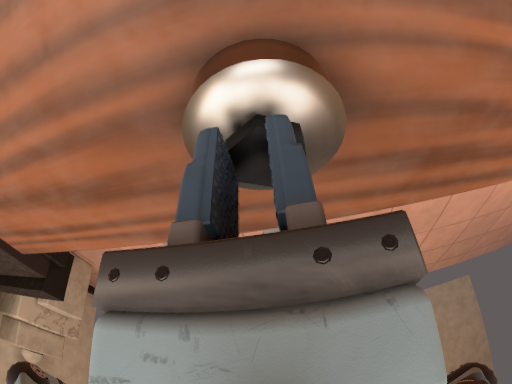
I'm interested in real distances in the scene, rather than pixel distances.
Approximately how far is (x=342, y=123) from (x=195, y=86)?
0.09 metres

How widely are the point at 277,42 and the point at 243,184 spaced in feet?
0.30

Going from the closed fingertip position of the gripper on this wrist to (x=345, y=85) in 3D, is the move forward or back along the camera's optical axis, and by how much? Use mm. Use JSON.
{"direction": "forward", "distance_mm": 35}

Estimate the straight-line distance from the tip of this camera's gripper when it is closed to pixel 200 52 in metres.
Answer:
0.07

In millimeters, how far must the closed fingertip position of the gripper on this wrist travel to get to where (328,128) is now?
47

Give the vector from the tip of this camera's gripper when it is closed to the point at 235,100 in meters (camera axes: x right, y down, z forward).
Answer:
(-0.007, -0.025, -0.005)

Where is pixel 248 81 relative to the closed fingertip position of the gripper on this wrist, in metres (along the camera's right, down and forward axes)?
(-0.001, -0.033, -0.011)

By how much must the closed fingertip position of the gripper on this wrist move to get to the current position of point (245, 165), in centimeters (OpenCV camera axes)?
(-0.3, 0.6, 1.1)

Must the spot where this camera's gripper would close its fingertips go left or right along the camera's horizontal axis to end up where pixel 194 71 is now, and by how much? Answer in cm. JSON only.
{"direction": "left", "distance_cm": 3.6}

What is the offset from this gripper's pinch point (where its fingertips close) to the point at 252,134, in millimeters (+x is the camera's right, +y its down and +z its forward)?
(1, -8, -2)

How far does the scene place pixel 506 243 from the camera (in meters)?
2.85

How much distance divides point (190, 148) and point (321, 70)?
0.09 m

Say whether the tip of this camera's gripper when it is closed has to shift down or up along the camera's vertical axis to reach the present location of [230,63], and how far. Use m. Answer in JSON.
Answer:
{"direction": "up", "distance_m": 0.044}

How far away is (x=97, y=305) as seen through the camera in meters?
0.06

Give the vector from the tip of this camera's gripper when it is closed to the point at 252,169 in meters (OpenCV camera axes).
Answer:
(0.001, 0.008, 0.013)

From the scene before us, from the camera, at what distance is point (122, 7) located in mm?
112

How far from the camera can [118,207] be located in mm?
260

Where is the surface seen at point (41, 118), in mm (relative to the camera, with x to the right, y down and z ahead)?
(-178, -61, 162)

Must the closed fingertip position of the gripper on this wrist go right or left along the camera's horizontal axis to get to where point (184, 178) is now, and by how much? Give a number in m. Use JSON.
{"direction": "left", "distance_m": 0.025}

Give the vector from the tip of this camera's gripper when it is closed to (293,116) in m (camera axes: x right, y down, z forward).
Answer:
(0.022, -0.019, 0.004)
